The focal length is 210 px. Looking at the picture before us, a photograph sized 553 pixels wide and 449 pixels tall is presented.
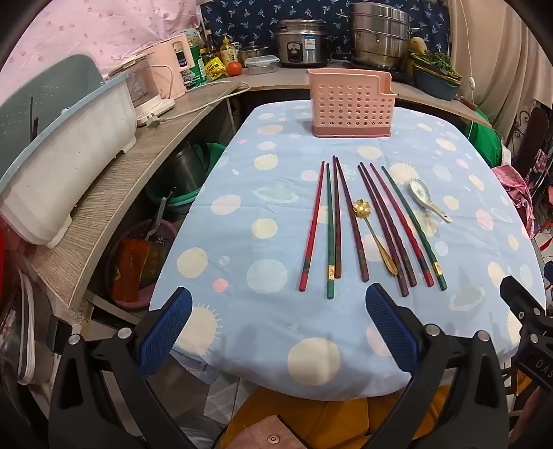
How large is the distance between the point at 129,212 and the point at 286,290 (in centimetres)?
63.5

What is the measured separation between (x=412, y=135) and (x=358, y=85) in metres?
0.204

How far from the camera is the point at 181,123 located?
426 millimetres

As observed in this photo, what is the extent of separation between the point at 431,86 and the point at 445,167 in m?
0.564

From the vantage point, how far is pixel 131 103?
1.140 feet

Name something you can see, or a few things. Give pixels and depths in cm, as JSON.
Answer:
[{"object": "gold spoon", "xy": [375, 238], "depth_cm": 26.1}, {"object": "pink holder", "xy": [351, 104], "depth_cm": 36.3}, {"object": "counter", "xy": [124, 175], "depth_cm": 32.0}]

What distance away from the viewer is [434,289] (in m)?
0.202

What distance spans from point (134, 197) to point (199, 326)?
23.4 cm

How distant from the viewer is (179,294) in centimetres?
9.2

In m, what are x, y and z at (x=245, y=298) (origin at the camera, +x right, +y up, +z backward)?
(-0.037, -0.085, -0.233)

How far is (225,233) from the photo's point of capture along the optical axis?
294 mm

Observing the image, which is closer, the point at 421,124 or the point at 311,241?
the point at 311,241

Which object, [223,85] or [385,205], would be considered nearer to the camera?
[385,205]

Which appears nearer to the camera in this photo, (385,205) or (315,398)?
(315,398)

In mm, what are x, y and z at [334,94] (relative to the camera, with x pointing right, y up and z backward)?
(112, 256, -351)

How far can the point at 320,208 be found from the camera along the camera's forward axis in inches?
11.98

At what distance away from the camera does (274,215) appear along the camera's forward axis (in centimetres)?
30.5

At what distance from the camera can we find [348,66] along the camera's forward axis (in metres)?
0.827
